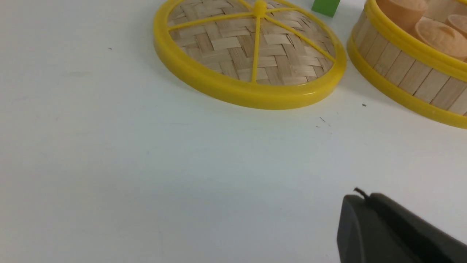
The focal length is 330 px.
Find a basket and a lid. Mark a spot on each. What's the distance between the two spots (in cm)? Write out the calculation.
Basket: pixel (401, 72), depth: about 35.2 cm
Lid: pixel (251, 54), depth: about 32.5 cm
Gap in the image plane: about 16.1 cm
Depth gap = 35.2 - 32.5 = 2.7 cm
Total distance = sqrt(gap in the image plane^2 + depth gap^2) = sqrt(16.1^2 + 2.7^2) = 16.3 cm
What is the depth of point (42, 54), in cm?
30.5
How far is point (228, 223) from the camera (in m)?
0.222
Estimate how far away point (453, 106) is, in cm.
34.3
